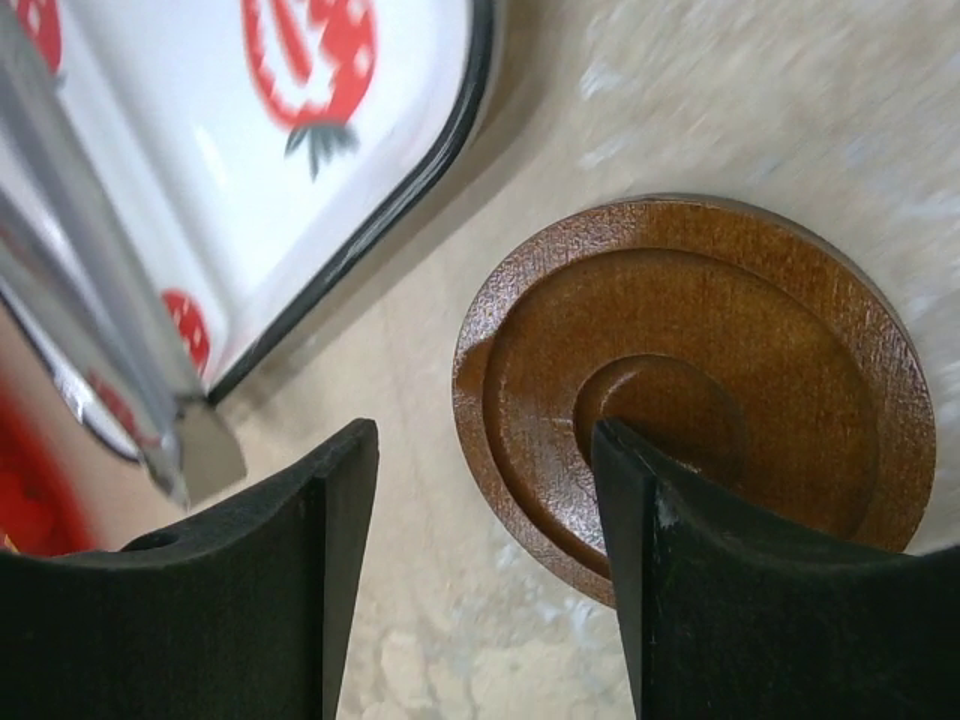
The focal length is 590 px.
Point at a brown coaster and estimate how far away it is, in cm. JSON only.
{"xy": [701, 321], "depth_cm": 12.1}
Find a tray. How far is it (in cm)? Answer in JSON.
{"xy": [261, 135], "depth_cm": 17.3}
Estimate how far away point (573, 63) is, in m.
0.13
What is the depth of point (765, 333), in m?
0.12
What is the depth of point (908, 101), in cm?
10.4
